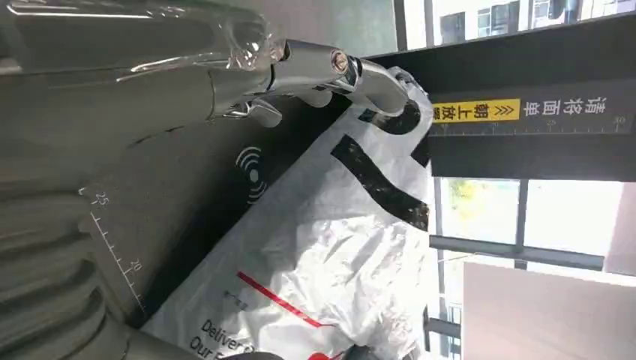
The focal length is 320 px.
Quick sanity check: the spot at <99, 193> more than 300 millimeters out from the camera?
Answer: nope
